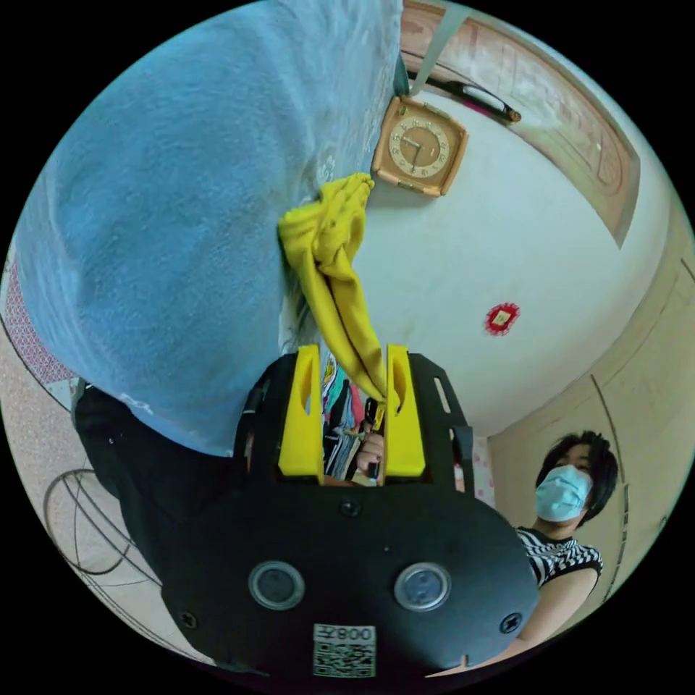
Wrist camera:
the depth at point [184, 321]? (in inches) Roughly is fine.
4 in
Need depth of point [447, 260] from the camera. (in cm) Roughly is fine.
143 cm
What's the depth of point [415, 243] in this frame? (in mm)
1378 mm
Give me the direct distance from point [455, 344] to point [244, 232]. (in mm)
2327 mm
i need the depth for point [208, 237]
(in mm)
77 mm
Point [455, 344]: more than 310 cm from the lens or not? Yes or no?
No
